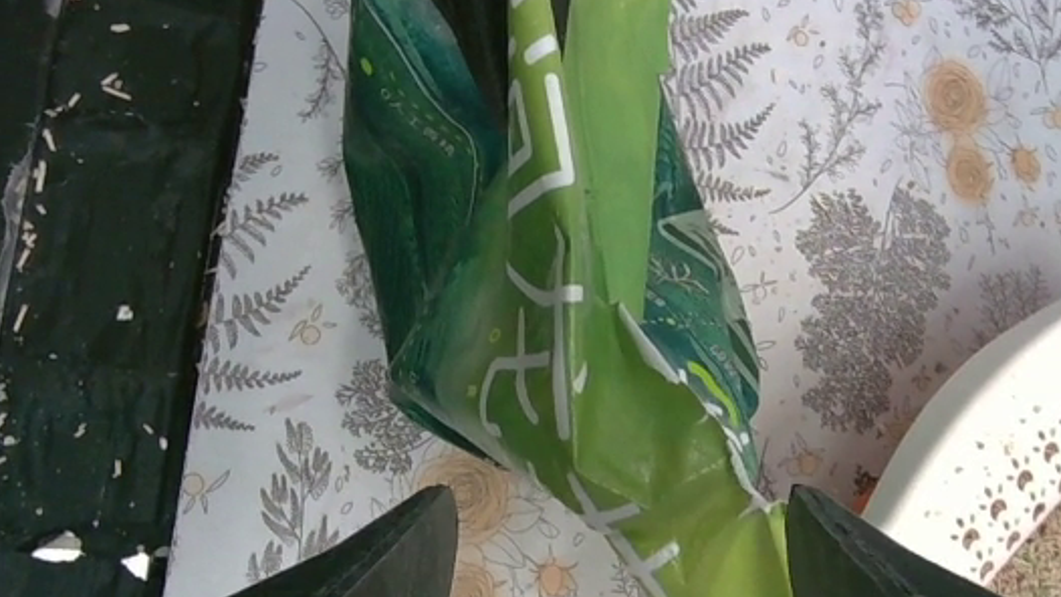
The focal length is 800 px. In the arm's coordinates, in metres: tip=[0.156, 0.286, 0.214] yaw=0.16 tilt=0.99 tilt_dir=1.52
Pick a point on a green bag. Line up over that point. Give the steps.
Green bag: pixel (561, 311)
Where the gripper would land: (601, 501)
Offset right in the picture ≈ -0.010 m
Offset up in the picture ≈ 0.037 m
Picture right, in the arm's axes = (cos(yaw), sin(yaw)) = (cos(0.16), sin(0.16)) = (0.987, 0.159)
Picture up, in the arm's axes = (-sin(yaw), cos(yaw)) = (-0.159, 0.987)
Move = offset right × picture right + offset up × picture up = -0.010 × (0.987, 0.159) + 0.037 × (-0.159, 0.987) = (-0.016, 0.035) m
Goal = tip + move = (0.156, 0.286) + (-0.016, 0.035) = (0.140, 0.321) m
Distance to move = √((-0.016)² + 0.035²) = 0.038 m
Lined up before the move (within 0.02 m)? 0.038 ≥ 0.02, so no
